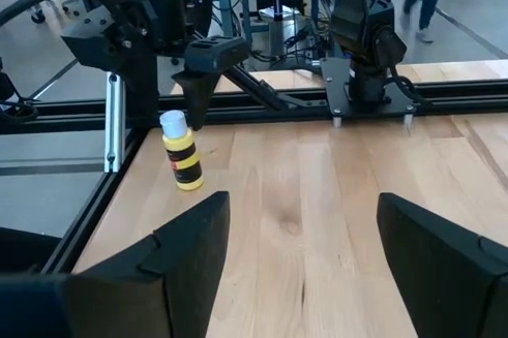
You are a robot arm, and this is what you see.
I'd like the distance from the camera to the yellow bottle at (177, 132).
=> 14.7 inches.
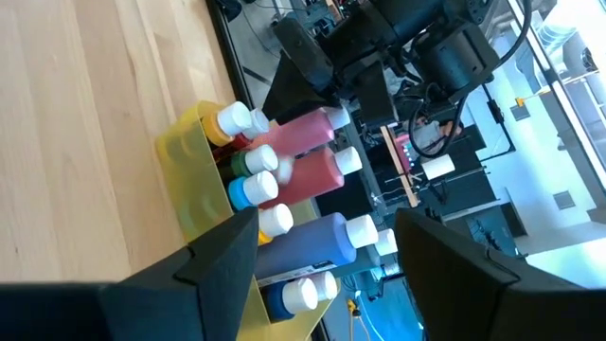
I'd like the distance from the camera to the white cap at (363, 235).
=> 11.2 inches.
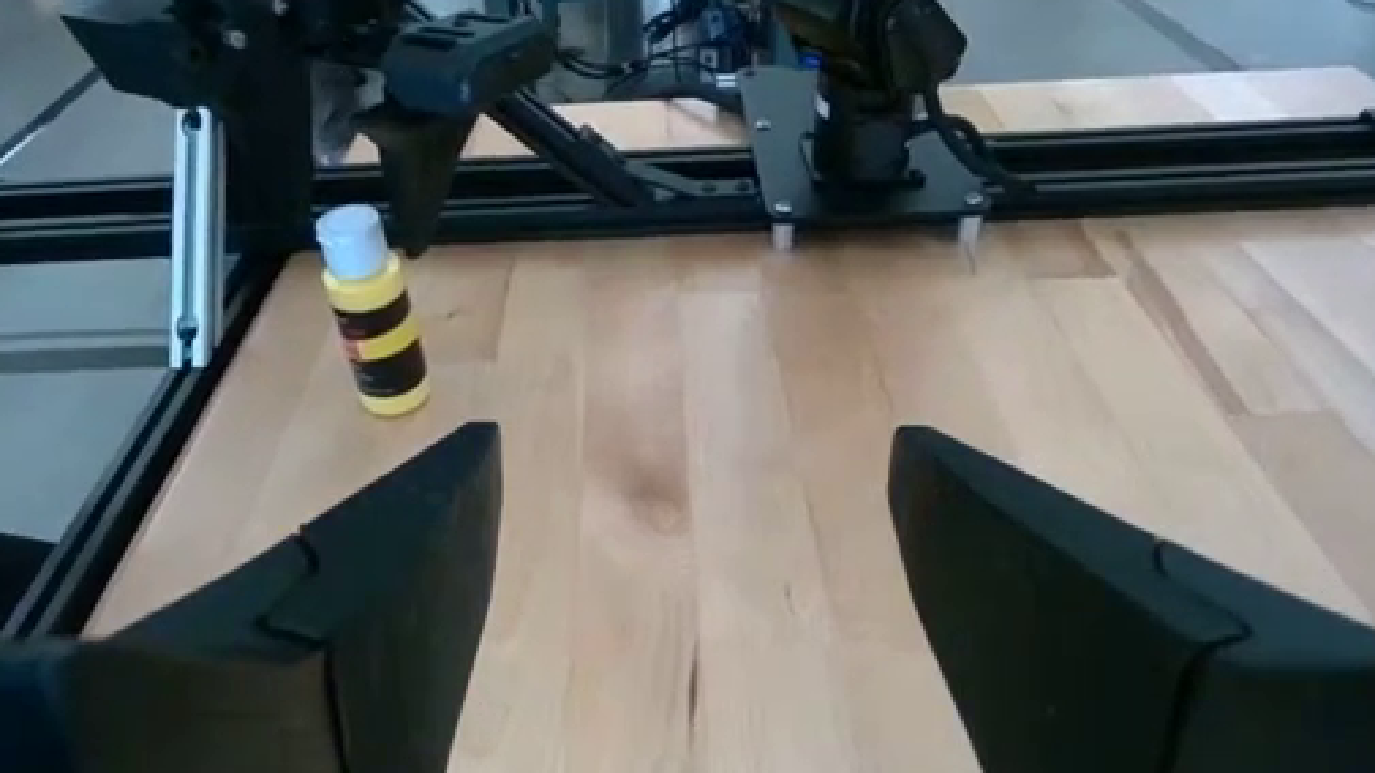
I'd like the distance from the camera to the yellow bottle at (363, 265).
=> 14.7 inches.
